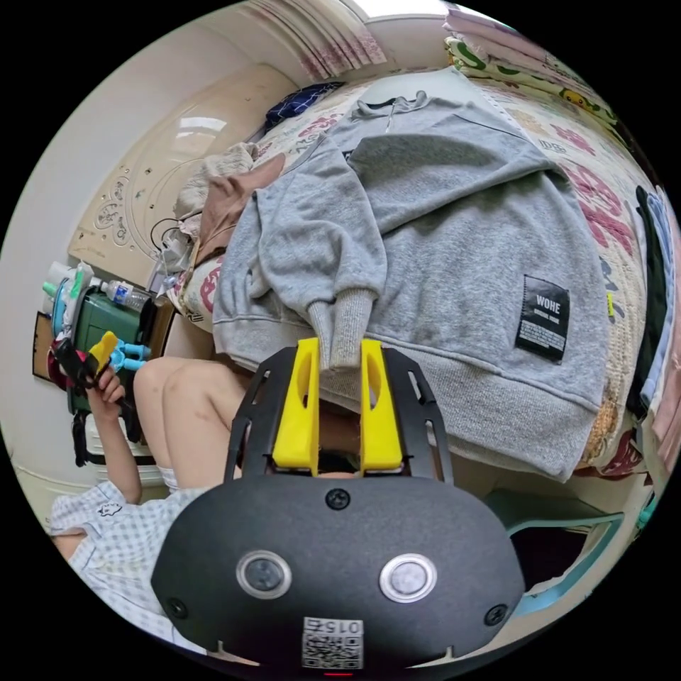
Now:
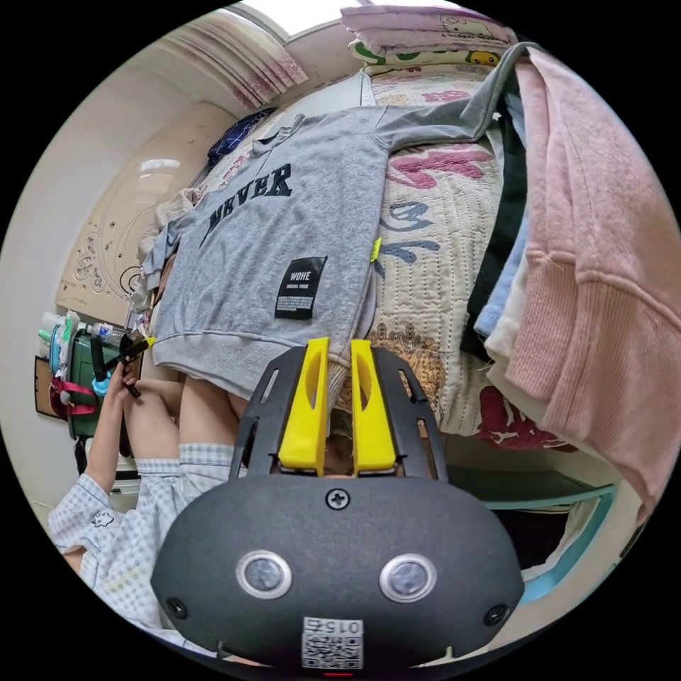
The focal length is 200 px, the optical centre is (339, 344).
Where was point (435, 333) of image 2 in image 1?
[616, 388]
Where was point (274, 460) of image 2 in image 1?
on the gripper
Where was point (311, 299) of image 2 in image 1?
[566, 338]
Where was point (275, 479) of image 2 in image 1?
on the gripper
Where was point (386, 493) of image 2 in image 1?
on the gripper
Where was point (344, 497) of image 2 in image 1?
on the gripper
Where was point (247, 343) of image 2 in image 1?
[479, 374]
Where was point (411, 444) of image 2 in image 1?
on the gripper
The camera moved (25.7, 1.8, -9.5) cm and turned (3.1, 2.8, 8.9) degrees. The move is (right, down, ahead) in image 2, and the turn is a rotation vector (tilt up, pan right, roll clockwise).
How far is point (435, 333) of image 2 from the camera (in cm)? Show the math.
Match in image 1: (616, 388)
Lens distortion: too large to triangulate
Estimated depth ≈ 19.2 cm
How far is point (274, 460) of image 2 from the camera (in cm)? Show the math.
Match in image 1: it moves with the camera, so can't triangulate
Estimated depth ≈ 5.9 cm
